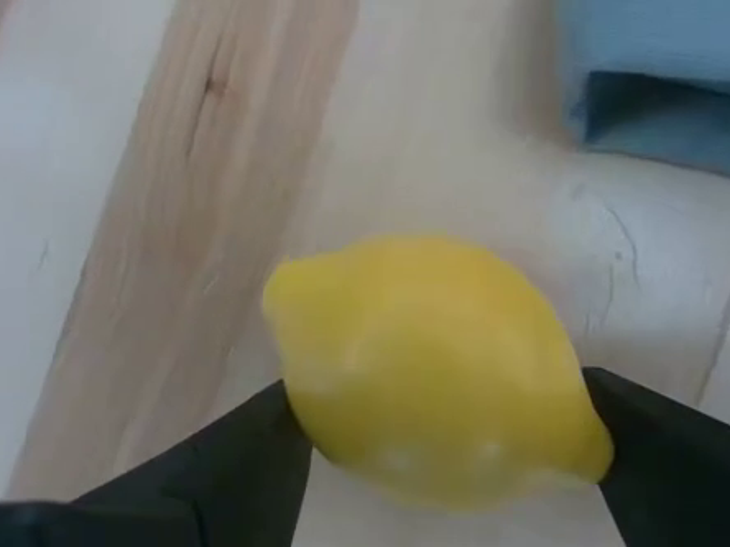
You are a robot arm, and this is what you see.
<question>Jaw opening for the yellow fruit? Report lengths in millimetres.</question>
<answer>46 millimetres.</answer>
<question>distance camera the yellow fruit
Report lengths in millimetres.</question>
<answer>79 millimetres.</answer>
